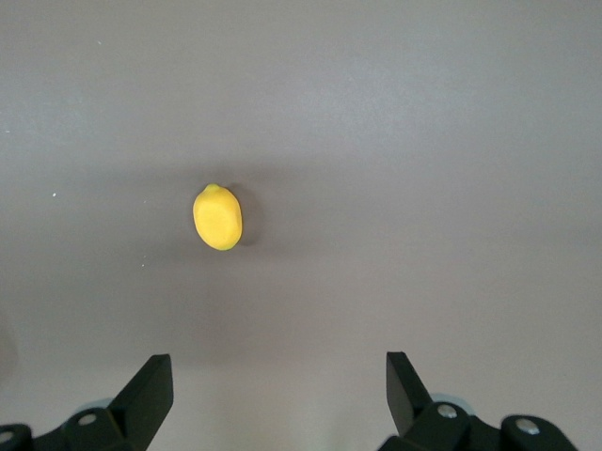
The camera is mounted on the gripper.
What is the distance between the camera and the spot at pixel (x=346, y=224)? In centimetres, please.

52.3 cm

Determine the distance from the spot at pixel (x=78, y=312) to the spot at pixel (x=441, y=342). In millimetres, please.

572 mm

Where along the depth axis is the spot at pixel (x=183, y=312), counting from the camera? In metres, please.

0.563 m

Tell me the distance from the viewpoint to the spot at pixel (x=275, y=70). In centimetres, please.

47.3 cm

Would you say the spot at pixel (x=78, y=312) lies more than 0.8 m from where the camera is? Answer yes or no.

no

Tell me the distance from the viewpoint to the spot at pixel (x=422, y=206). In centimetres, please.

51.4 cm

